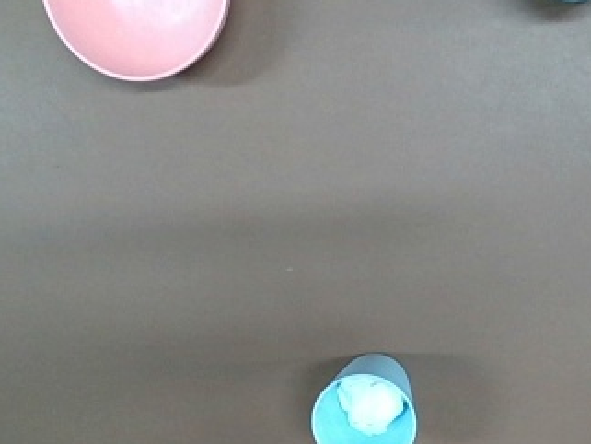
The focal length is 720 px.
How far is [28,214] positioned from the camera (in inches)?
24.86

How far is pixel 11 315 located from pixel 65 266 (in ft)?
0.223

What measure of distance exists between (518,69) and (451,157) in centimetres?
8.3

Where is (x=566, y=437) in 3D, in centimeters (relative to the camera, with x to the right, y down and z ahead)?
(22.3, 17.9, 55.5)

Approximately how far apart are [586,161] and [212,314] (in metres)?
0.326

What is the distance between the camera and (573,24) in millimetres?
514

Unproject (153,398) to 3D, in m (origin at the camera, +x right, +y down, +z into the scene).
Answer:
(-0.120, 0.153, 0.631)

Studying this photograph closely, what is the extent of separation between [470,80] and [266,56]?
15.8 centimetres

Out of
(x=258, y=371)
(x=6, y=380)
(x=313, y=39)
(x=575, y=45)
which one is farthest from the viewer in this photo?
(x=6, y=380)

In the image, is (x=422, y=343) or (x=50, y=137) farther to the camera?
(x=50, y=137)

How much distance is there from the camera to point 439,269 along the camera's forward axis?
56.1 centimetres

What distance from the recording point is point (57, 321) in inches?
25.18

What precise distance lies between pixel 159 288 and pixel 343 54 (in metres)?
0.244

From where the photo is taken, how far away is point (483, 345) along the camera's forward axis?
1.840ft

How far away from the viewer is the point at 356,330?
0.583 m

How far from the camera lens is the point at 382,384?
566 millimetres

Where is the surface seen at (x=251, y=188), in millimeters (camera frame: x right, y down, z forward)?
(-33, -26, 586)

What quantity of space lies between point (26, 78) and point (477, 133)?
14.19 inches

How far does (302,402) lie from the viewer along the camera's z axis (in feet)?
1.976

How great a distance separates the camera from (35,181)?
2.053 feet

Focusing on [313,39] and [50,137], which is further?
[50,137]

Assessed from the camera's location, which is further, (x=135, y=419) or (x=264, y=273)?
(x=135, y=419)

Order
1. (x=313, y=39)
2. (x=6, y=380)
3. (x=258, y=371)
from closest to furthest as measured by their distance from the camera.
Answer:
(x=313, y=39), (x=258, y=371), (x=6, y=380)
